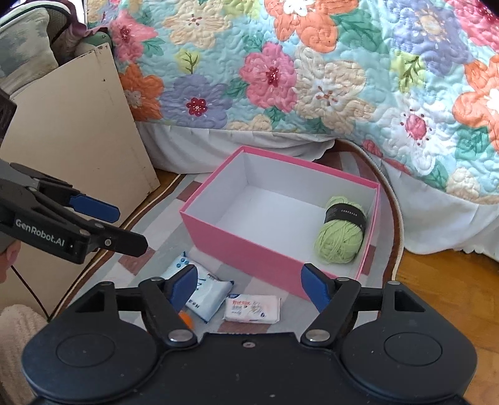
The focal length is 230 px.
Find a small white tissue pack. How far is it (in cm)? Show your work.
Location: (252, 308)
Edges: (224, 307), (280, 310)
Apparent span = sqrt((280 - 224)^2 + (310 - 307)^2) = 56 px
True span: about 8.5 cm
Distance from the camera = focal length * true span / apparent span = 230 * 8.5 / 56 = 34.9 cm
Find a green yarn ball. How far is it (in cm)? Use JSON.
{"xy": [341, 230], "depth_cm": 35.0}
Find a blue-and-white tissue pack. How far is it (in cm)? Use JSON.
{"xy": [207, 294], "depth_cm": 35.7}
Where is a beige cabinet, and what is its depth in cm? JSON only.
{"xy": [78, 131], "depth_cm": 32.8}
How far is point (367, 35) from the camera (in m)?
0.22
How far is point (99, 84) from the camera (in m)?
0.33
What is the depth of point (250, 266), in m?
0.37
